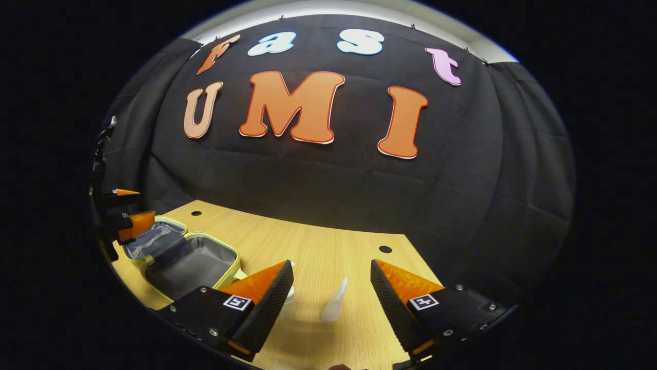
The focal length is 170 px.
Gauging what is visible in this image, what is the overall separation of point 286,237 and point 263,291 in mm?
503

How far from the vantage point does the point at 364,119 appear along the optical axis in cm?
49.6

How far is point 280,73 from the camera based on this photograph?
1.437ft

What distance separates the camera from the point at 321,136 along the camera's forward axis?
1.709 feet

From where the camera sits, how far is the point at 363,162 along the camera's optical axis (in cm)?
55.5

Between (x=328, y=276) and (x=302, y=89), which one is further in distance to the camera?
(x=302, y=89)

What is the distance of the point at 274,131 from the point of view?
514mm

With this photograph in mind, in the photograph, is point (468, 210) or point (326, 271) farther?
point (468, 210)

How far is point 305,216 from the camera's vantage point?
0.653 m

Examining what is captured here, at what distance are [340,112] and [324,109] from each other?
0.052 m

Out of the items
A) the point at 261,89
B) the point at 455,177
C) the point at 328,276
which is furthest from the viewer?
the point at 455,177

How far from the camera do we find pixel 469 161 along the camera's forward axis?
515 millimetres

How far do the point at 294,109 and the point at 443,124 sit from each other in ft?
1.827

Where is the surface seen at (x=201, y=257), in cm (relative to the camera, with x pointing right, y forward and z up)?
(-37.3, 33.0, -22.1)

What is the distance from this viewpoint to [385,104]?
1.550 ft

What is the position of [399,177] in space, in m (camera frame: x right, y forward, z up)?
(0.252, 0.569, 0.053)

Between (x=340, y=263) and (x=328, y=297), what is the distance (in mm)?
151

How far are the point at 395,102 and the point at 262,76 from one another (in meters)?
0.503

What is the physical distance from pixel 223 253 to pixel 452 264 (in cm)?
115.5

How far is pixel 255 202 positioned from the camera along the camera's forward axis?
2.087ft

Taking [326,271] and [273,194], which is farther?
[273,194]

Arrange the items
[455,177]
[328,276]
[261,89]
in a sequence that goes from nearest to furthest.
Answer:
[328,276]
[261,89]
[455,177]

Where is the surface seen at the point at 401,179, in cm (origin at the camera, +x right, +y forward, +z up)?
(26.3, 57.0, 4.7)
